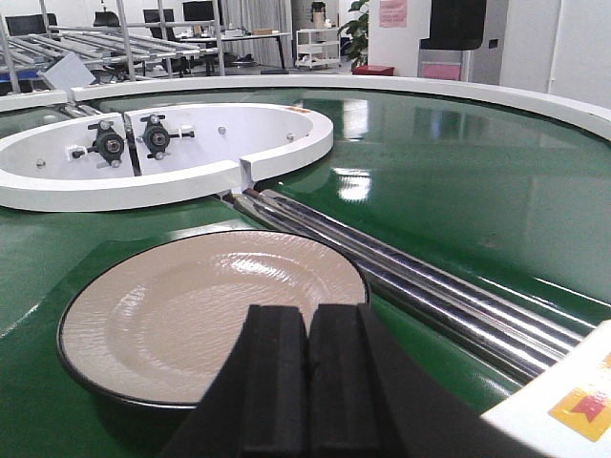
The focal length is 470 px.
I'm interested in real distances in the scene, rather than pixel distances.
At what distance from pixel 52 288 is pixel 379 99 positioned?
40.32 inches

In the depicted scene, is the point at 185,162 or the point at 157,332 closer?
the point at 157,332

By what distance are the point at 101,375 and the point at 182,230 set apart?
0.284 m

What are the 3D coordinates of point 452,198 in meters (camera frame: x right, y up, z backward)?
(0.191, 0.021, -0.624)

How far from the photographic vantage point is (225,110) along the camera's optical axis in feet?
3.641

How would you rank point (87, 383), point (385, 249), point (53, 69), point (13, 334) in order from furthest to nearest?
1. point (53, 69)
2. point (385, 249)
3. point (13, 334)
4. point (87, 383)

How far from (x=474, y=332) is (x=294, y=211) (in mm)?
296

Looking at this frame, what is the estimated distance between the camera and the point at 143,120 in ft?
3.521

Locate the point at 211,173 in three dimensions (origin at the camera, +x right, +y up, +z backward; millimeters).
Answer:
(-132, 58, -651)

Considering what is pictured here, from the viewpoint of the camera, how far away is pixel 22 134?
908 mm

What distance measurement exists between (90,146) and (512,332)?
922mm

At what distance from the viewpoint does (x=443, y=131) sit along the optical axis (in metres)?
0.960

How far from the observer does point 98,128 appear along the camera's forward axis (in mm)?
1015

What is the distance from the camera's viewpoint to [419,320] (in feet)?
1.275

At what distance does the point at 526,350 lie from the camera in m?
0.350

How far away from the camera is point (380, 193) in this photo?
65.5cm

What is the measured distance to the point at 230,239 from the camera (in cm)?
44.5

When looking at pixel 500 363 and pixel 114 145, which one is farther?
pixel 114 145

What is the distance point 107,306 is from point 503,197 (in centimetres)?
49.2

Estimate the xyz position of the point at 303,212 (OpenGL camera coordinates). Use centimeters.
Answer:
(-0.5, 0.3, -60.6)

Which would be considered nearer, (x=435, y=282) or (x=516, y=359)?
(x=516, y=359)

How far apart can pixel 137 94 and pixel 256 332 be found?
155.4cm

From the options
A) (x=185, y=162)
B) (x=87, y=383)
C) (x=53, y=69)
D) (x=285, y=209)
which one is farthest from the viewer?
(x=53, y=69)
